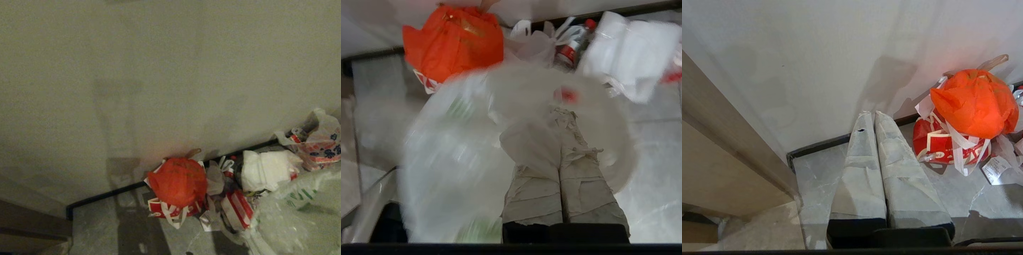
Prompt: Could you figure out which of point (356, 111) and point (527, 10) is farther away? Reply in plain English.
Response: Point (356, 111) is more distant.

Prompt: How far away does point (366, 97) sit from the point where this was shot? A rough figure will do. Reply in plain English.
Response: It's roughly 975 millimetres from the lens.

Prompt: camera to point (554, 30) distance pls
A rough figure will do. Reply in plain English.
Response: Close to 765 millimetres.

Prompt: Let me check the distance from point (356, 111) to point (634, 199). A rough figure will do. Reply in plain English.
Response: Close to 1111 millimetres.

